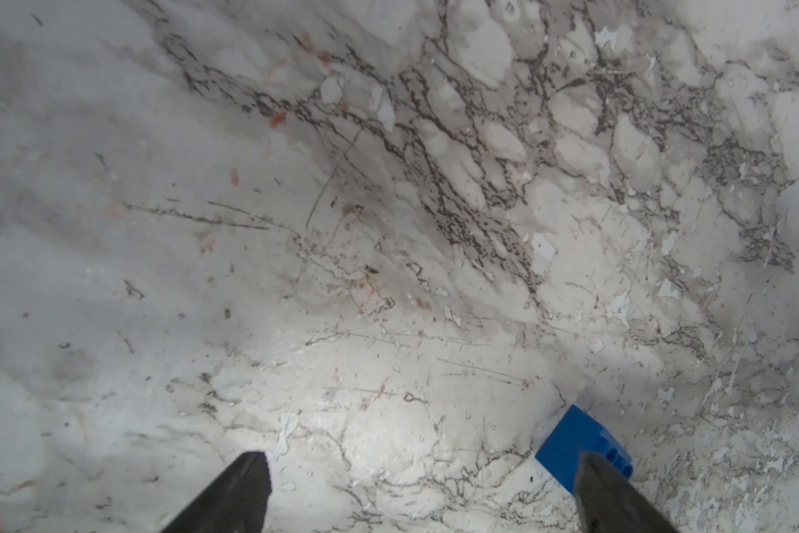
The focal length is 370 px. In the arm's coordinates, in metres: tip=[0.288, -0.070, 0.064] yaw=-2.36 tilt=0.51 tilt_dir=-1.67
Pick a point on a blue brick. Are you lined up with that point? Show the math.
Blue brick: at (579, 434)
Spot straight below the gripper: (360, 376)
Gap right in the picture ≈ 0.106 m
Gap up in the picture ≈ -0.043 m
Picture right, in the arm's axes = (cos(yaw), sin(yaw)) = (cos(-2.36), sin(-2.36)) = (-0.710, -0.704)
Picture up, in the arm's axes = (-sin(yaw), cos(yaw)) = (0.704, -0.710)
Move = gap right * picture right + gap up * picture up = 0.106 * (-0.710, -0.704) + (-0.043) * (0.704, -0.710) = (-0.106, -0.044) m
Goal = tip + move = (0.288, -0.070) + (-0.106, -0.044) = (0.182, -0.114) m
Length of the move = sqrt((-0.106)^2 + (-0.044)^2) = 0.115 m
Lined up (within 0.02 m)? 0.115 >= 0.02, so no
